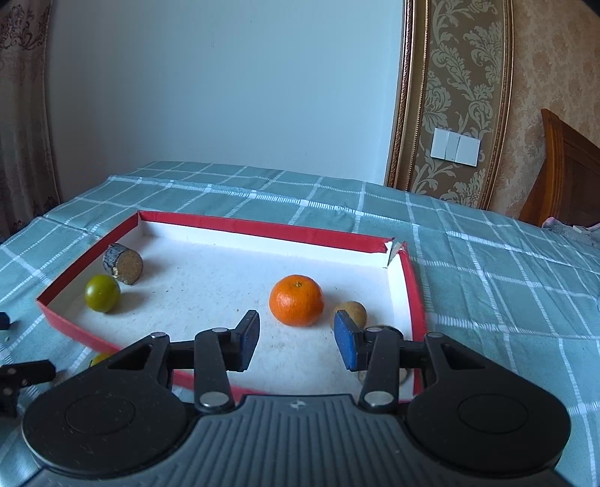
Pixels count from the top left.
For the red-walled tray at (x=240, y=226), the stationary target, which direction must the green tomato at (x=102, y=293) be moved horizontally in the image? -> right
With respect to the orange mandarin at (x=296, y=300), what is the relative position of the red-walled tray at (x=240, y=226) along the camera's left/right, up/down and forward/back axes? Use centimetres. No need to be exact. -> left by 6 / up by 7 / forward by 10
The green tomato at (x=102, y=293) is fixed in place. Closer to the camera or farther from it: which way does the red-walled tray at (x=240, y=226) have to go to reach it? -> closer
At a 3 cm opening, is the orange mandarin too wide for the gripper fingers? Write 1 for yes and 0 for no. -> 1
